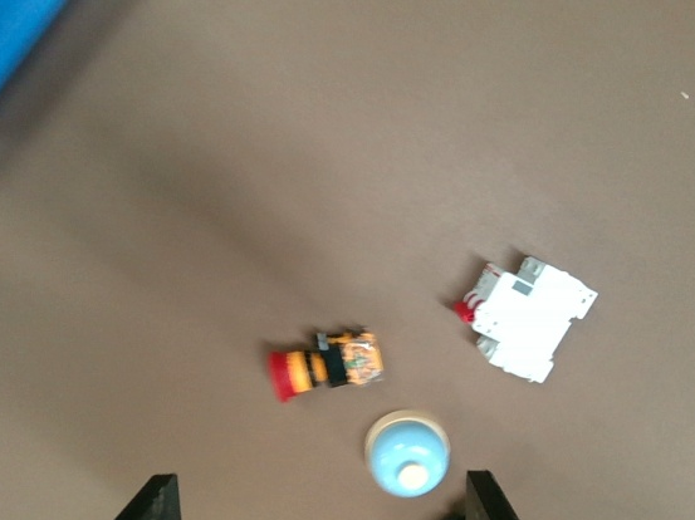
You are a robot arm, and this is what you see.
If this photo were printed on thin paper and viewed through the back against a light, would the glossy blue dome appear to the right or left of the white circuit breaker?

right

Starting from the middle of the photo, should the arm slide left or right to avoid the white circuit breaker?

left

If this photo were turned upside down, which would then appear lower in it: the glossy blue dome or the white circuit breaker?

the white circuit breaker

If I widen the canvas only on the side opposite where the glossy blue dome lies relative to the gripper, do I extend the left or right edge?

left

